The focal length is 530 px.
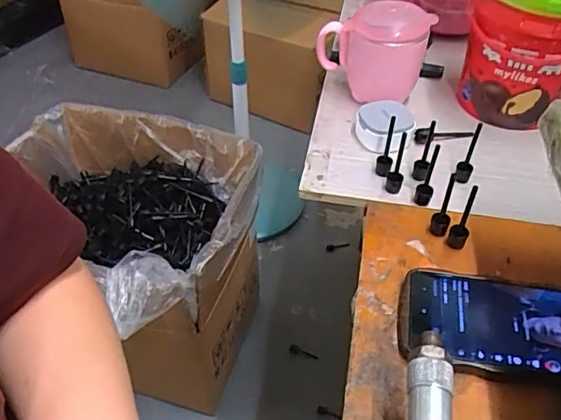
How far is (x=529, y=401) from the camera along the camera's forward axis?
1.113ft

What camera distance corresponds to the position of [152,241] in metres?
0.942

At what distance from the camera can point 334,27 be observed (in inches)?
21.49

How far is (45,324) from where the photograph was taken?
28.7 cm

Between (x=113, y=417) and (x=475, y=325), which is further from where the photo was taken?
(x=475, y=325)

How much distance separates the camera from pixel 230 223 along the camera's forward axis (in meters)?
0.812

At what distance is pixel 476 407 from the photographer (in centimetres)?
34.0

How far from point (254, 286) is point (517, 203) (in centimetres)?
72.8

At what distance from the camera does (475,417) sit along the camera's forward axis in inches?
13.20

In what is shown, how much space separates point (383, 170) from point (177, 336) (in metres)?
0.525

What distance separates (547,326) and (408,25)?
0.305 m

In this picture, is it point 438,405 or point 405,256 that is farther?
point 405,256

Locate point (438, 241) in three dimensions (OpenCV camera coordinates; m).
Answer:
(0.132, 0.027, 0.440)

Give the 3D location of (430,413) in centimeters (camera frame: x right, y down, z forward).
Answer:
(7.4, 10.1, 26.2)

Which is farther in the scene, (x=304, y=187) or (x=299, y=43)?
(x=299, y=43)

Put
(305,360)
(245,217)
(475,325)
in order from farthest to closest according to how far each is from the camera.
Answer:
(305,360) > (245,217) > (475,325)

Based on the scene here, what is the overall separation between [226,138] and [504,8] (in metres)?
0.584

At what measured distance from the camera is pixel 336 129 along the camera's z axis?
0.555 metres

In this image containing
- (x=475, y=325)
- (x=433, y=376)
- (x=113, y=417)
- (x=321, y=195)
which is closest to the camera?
(x=113, y=417)

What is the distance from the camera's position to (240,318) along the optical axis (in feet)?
3.488

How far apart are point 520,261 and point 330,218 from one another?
3.329ft

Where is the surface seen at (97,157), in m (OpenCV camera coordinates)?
(-0.384, -0.111, 1.109)

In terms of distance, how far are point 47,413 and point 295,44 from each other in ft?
4.532
